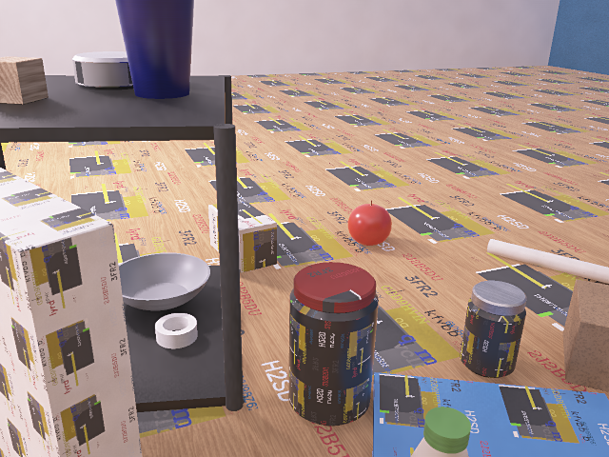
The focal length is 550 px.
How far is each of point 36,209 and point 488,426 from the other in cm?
45.5

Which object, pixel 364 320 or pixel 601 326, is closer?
pixel 364 320

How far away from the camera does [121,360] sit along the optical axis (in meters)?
0.36

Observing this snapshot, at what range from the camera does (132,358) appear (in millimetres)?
644

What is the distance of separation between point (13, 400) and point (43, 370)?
88 millimetres

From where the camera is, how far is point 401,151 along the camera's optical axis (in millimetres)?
1570

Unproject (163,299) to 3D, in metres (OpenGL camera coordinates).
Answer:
(-0.178, -0.089, -0.697)

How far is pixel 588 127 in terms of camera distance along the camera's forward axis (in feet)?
6.33

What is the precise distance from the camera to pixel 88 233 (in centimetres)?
32.0

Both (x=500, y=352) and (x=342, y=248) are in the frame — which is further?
(x=342, y=248)

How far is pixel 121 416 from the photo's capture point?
0.38 m

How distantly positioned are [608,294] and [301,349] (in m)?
0.39

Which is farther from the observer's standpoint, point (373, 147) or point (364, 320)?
point (373, 147)

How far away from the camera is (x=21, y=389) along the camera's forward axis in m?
0.36

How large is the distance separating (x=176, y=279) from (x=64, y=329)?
483mm

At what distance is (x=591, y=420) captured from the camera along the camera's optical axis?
22.03 inches

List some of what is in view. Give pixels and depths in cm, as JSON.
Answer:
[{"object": "jar", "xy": [493, 328], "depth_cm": 61.3}, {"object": "can", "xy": [103, 70], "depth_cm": 61.9}, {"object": "bowl", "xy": [162, 280], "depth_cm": 80.5}]

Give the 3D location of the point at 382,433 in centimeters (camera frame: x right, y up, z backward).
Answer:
(7.5, -19.9, -53.6)
